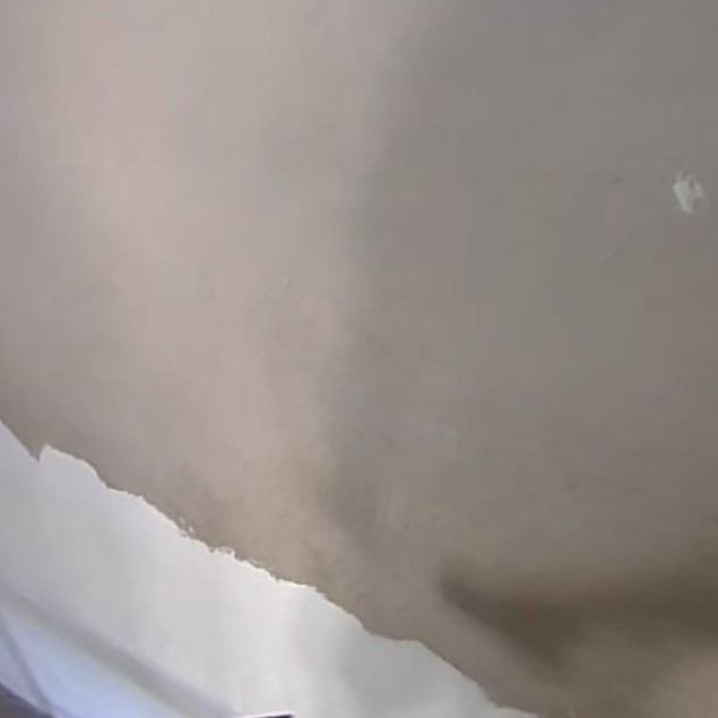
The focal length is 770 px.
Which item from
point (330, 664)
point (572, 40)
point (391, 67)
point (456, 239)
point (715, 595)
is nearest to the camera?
point (572, 40)

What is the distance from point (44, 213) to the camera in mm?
742

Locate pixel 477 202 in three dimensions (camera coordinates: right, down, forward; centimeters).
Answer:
(7.3, -9.5, 50.5)

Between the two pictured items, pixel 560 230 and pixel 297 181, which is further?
pixel 297 181

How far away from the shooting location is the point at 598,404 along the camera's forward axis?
0.548 meters

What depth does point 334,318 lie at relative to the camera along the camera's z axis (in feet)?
2.046

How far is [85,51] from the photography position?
583 millimetres

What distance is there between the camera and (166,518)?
1028mm

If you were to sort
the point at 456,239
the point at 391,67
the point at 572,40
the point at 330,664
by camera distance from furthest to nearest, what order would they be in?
the point at 330,664
the point at 456,239
the point at 391,67
the point at 572,40

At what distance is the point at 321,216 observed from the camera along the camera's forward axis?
0.569m

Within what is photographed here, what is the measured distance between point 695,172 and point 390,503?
41.4 centimetres

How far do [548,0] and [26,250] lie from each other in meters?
0.593

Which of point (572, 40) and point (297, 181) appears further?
point (297, 181)

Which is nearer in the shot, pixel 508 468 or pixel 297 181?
pixel 297 181

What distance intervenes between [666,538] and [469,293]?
255mm

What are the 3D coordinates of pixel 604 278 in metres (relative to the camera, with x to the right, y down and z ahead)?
(0.147, -0.046, 0.489)

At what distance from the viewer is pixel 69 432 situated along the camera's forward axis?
102.9cm

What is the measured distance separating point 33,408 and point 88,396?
6.03 inches

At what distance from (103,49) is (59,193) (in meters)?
0.173

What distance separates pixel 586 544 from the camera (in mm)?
660

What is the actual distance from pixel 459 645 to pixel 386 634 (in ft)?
0.310

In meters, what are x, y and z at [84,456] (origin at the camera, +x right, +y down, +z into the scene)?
(-0.387, 0.136, 1.039)

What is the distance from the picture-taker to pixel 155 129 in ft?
1.936
